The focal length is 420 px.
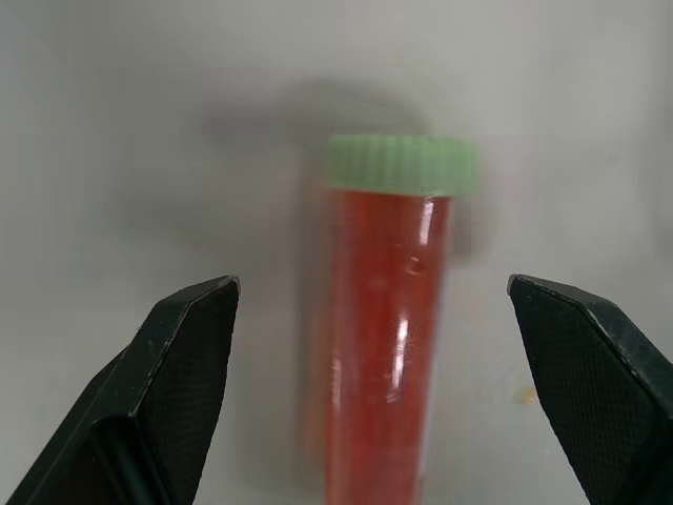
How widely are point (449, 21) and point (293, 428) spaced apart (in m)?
0.12

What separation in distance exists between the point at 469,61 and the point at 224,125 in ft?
0.21

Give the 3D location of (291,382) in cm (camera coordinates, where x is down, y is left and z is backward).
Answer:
(3.7, 1.3, -12.1)

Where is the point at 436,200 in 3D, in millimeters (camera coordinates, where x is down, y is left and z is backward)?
(-12, -23, -94)

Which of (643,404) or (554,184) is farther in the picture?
(554,184)

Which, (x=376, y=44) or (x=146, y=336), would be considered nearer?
(x=146, y=336)

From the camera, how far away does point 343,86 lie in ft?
0.35

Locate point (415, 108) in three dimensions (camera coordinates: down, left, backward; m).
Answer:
(-0.038, -0.020, -0.108)

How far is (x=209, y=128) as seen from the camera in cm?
10.9

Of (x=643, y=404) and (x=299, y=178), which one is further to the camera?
(x=299, y=178)

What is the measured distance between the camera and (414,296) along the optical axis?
0.10 meters

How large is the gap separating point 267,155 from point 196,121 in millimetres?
21

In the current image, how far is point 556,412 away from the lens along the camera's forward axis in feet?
0.26

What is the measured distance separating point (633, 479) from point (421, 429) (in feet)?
0.18

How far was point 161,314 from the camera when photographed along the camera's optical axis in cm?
7.1

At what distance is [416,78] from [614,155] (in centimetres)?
5.8

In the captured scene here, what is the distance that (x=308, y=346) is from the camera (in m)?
0.12

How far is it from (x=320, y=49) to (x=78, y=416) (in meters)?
0.09

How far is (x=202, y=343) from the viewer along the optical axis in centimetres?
7.6

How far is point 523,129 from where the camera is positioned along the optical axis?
0.11 m

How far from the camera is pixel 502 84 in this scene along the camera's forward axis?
0.11m
